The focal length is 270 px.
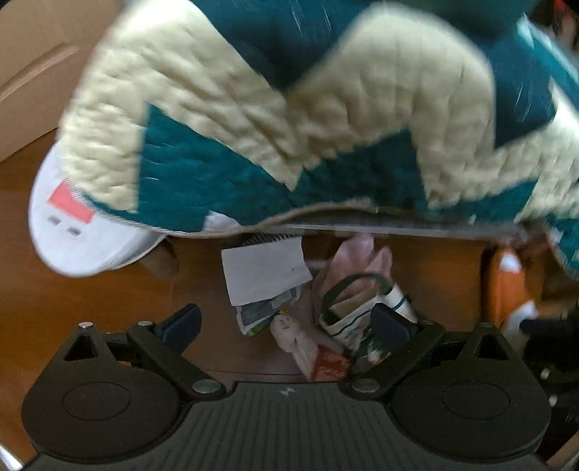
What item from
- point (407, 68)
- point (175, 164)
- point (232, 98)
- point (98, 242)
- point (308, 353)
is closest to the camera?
point (407, 68)

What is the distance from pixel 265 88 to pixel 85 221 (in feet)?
0.934

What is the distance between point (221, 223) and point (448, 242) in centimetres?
45.5

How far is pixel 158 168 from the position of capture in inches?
6.34

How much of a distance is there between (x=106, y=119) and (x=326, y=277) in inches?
14.36

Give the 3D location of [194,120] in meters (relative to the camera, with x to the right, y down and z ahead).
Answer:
(-0.051, -0.067, 0.134)

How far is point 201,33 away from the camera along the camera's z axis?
9.1cm

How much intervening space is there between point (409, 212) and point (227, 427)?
0.265 meters

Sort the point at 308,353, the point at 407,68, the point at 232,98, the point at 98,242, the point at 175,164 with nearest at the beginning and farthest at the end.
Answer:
the point at 407,68, the point at 232,98, the point at 175,164, the point at 98,242, the point at 308,353

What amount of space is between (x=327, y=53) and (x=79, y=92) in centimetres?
14.5

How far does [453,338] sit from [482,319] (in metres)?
0.510

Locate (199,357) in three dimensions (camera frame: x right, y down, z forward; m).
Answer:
(-0.140, 0.187, 0.397)

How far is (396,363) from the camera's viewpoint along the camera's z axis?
0.068m

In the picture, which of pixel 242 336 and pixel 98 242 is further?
pixel 242 336

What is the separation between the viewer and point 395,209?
25.4 cm

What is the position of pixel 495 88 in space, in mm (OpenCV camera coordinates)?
(117, -86, 99)

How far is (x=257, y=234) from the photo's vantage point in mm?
413

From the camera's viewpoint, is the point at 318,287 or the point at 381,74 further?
the point at 318,287

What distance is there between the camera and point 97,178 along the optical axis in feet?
0.526

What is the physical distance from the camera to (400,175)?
0.188 meters

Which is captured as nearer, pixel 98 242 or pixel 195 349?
pixel 98 242

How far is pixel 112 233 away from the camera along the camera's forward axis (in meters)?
0.268

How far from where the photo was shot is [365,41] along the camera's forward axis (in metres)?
0.094
